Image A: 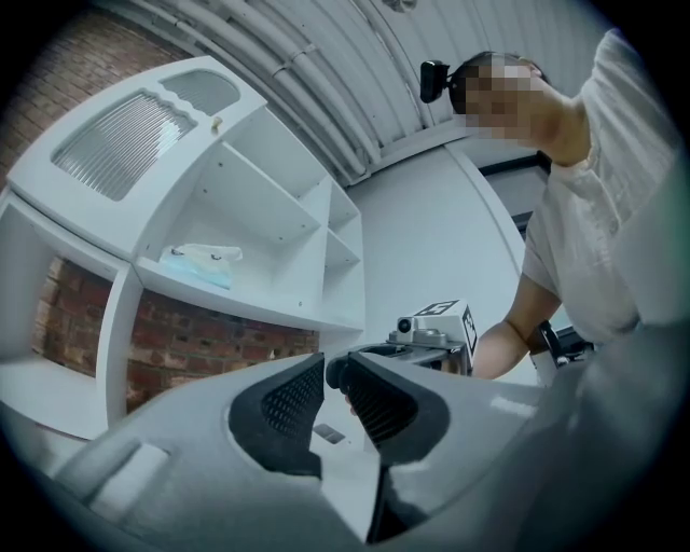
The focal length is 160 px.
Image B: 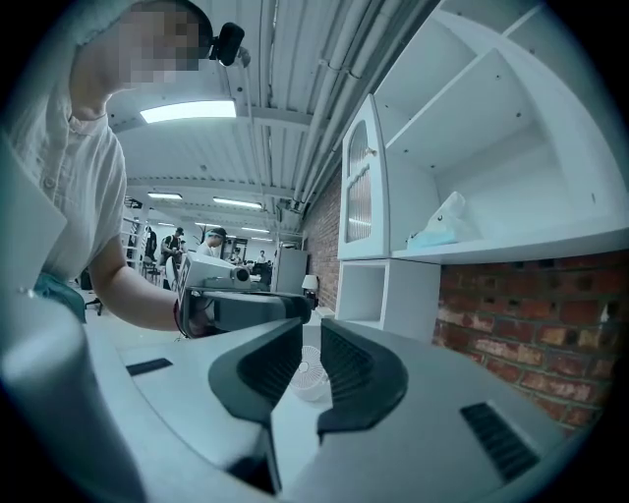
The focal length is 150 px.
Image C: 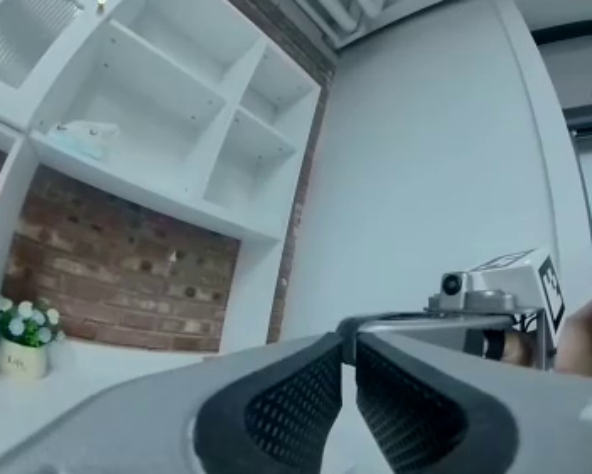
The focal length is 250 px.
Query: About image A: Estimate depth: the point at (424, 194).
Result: 1086 millimeters
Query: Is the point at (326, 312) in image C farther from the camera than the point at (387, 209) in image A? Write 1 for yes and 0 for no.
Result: 0
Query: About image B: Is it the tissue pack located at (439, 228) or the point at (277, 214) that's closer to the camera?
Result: the tissue pack located at (439, 228)
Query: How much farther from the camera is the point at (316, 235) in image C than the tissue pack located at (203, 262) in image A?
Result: 926 millimeters
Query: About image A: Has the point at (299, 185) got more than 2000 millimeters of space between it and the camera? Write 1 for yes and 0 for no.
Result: 0
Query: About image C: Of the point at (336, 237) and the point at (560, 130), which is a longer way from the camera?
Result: the point at (336, 237)
